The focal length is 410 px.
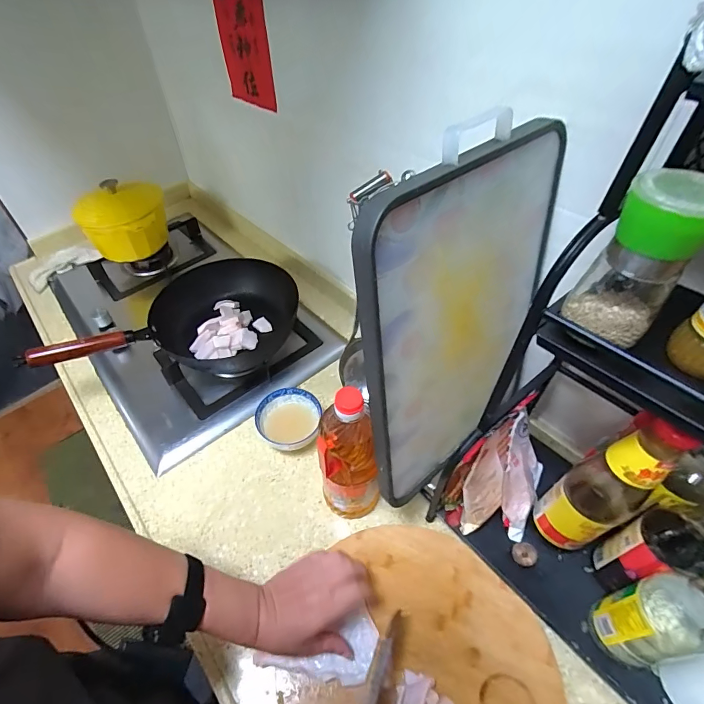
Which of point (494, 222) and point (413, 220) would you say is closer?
point (413, 220)

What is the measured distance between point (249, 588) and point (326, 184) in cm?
109.8

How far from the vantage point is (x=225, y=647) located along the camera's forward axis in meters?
0.49

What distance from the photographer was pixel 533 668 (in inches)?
19.10

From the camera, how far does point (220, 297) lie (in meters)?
0.82

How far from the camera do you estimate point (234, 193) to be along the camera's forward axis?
1260 mm

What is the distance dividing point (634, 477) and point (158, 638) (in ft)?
1.61

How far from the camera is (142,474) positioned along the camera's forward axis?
649 mm

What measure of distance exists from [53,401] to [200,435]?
142.6 cm

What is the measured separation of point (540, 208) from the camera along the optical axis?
46.1 cm

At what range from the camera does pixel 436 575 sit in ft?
1.79

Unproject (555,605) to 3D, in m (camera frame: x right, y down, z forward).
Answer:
(0.247, 0.313, 0.519)

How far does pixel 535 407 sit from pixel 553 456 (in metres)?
0.09

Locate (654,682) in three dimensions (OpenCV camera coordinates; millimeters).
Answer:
(330, 366, 476)

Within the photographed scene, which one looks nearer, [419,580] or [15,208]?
[419,580]

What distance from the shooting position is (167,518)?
605 millimetres

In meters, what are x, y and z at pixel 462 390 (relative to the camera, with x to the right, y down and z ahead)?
(0.130, 0.047, 0.502)

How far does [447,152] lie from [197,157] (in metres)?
0.98

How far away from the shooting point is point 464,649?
492mm

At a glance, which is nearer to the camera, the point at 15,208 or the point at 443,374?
the point at 443,374

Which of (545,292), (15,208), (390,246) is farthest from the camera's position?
(15,208)

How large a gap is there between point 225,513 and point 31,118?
949 mm

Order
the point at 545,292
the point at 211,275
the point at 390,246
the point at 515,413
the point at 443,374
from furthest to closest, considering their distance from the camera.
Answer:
the point at 211,275, the point at 515,413, the point at 443,374, the point at 545,292, the point at 390,246
